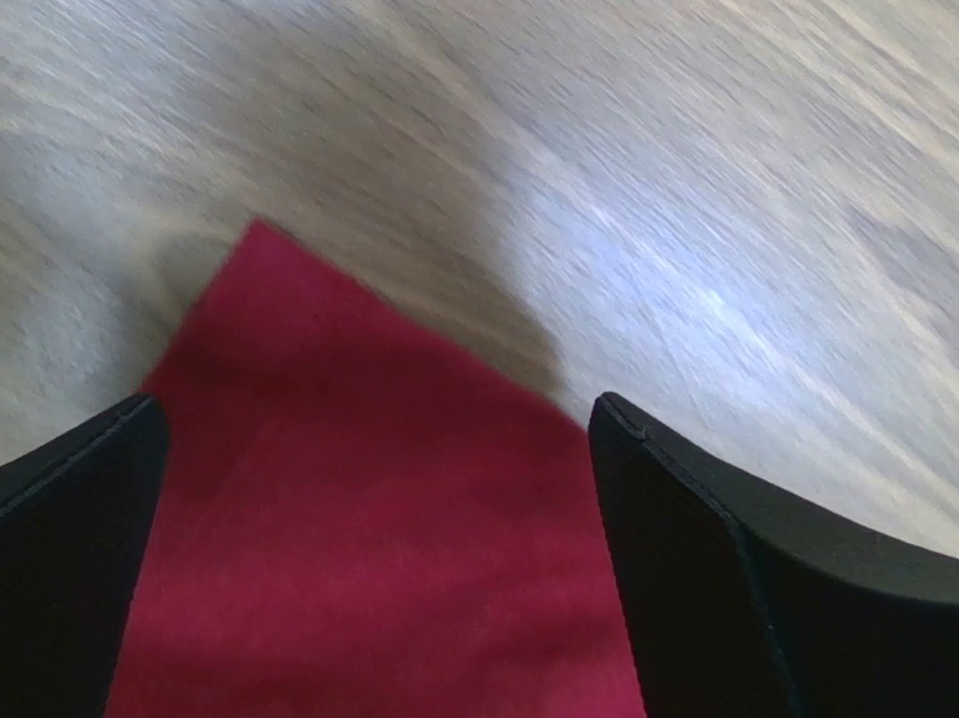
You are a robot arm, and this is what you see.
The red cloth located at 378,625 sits 2.1in from the gripper's fingertips.
